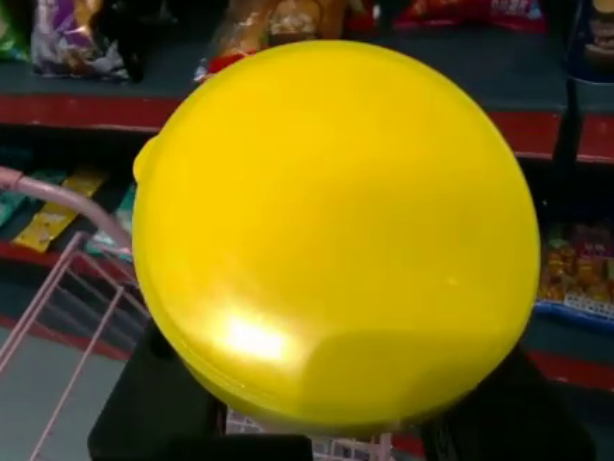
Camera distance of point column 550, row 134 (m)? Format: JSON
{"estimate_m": 0.428}
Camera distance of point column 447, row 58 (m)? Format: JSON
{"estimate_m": 0.508}
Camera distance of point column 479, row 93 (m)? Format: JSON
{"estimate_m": 0.450}
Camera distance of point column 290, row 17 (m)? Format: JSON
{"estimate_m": 0.512}
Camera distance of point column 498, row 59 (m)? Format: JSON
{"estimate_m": 0.488}
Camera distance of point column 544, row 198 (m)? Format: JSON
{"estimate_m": 0.821}
